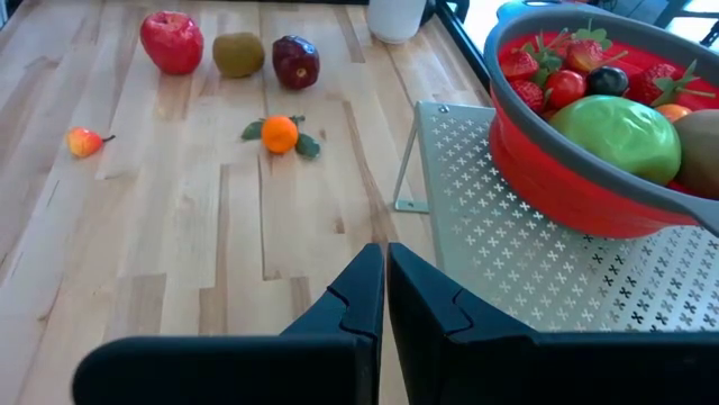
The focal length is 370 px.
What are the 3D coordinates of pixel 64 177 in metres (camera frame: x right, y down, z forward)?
(-0.315, -0.026, 0.390)

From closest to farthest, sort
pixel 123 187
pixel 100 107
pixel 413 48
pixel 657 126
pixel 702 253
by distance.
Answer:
pixel 657 126, pixel 702 253, pixel 123 187, pixel 100 107, pixel 413 48

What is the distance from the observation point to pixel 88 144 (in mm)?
403

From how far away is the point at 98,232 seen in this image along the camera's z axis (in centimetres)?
35.6

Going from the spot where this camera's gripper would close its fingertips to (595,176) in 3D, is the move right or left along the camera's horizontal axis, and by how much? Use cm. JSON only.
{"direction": "right", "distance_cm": 10.8}

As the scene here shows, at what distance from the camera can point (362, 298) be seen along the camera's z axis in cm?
7.1

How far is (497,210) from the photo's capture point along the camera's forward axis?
25.4cm

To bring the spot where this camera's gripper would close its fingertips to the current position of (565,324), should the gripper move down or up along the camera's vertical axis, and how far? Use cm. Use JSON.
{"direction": "down", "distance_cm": 5.2}

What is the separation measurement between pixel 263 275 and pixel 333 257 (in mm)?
70

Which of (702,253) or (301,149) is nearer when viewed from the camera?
(702,253)

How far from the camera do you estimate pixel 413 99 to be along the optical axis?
54.4cm

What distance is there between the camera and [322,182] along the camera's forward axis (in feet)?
1.399

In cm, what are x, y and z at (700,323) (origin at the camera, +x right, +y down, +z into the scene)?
(20.2, 7.2, 21.3)

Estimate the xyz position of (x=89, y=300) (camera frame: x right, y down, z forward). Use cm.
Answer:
(-23.3, 8.7, 31.6)

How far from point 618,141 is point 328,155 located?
31.0 cm

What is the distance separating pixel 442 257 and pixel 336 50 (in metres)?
0.479

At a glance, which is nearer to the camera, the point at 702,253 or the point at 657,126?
the point at 657,126

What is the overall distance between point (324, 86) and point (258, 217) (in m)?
0.247

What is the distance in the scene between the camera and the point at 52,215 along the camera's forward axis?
1.185 feet

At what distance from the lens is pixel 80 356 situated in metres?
0.289

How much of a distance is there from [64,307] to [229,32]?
0.472m

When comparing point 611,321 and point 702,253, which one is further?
point 702,253

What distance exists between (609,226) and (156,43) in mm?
531

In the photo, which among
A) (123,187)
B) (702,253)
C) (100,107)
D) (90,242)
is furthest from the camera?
(100,107)

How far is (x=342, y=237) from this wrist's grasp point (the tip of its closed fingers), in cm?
27.7

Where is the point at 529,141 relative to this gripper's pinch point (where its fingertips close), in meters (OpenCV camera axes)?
(0.087, -0.052, 0.096)

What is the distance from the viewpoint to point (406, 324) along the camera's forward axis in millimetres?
83
